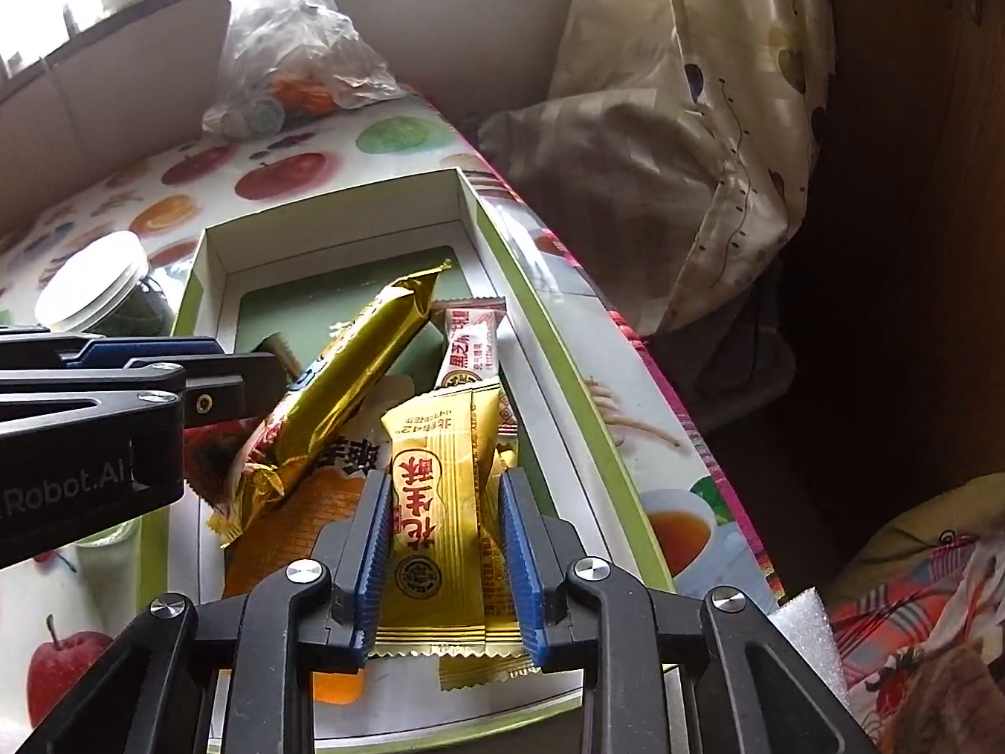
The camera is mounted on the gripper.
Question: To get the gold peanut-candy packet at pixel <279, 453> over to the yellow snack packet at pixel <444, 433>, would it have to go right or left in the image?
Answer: right

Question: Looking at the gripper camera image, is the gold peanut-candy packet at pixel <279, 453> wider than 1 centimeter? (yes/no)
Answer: yes

